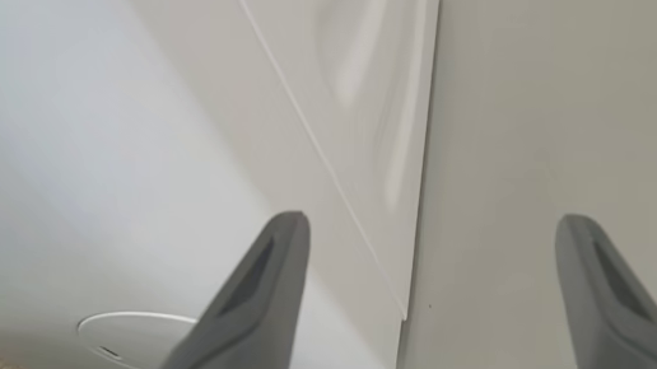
Query: Estimate the camera's range to the spot at [108, 97]. Measure in meters. Return JSON.
Result: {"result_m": 0.197}
Query: Let me check the distance from the spot at [495, 75] to the spot at [354, 279]. Measure in meters. Return JSON.
Result: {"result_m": 0.304}
Query: is the camera less than 1.2 m away from the spot at [495, 75]
Return JSON.
Result: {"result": true}
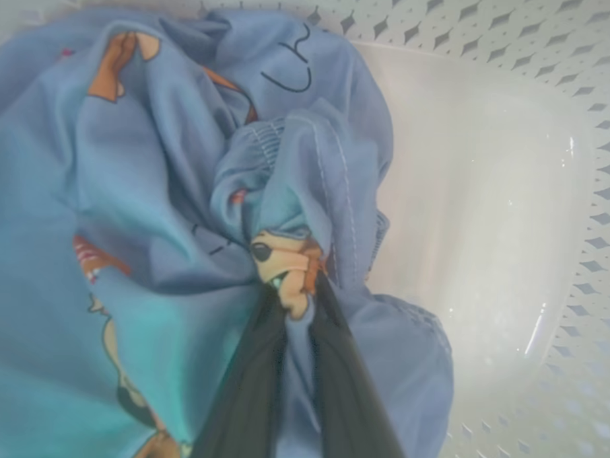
Query: Estimate the camera's range to the spot at [399, 123]. Measure in meters. Return JSON.
Result: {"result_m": 0.160}
Query: Let me check the distance from the spot at [478, 12] to the spot at [278, 59]. Measure in meters. Return JSON.
Result: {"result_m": 0.075}
Query: is the camera less than 0.3 m away from the spot at [592, 417]
Return JSON.
Result: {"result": true}
